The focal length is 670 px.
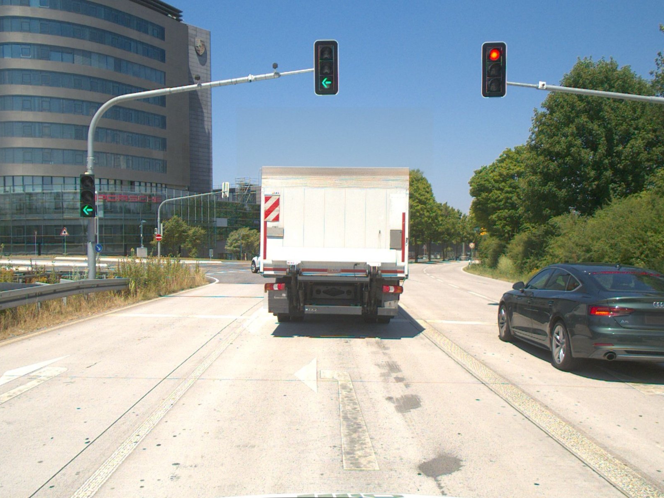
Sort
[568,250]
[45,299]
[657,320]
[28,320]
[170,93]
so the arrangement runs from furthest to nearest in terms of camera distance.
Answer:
1. [568,250]
2. [170,93]
3. [45,299]
4. [28,320]
5. [657,320]

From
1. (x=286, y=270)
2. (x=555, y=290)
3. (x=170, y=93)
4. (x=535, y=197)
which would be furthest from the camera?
(x=535, y=197)

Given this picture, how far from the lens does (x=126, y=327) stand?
1276 centimetres

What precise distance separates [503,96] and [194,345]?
1109cm

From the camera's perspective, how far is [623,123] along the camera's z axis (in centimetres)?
4132

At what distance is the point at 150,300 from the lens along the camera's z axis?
19179 millimetres

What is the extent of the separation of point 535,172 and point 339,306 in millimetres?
36721

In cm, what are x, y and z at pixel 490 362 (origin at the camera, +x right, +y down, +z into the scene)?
(219, 150, 932)

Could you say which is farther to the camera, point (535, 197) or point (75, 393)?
point (535, 197)

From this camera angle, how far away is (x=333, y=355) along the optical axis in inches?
386

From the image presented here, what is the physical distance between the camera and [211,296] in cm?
2124

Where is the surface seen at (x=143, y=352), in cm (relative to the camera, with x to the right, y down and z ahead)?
(-273, 144, 964)

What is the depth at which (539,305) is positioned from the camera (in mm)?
10051

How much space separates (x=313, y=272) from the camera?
1118 centimetres

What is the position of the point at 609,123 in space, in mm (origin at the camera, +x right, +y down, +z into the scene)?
(16875, -7263, 41224)

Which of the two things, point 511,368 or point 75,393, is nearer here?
point 75,393

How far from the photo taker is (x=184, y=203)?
63.5 meters

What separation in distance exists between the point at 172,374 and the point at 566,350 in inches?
203

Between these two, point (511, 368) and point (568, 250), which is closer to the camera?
point (511, 368)

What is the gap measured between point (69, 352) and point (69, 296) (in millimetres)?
6445

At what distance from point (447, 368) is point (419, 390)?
1559 mm

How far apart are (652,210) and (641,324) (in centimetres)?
2383

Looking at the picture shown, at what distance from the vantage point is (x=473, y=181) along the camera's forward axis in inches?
2593
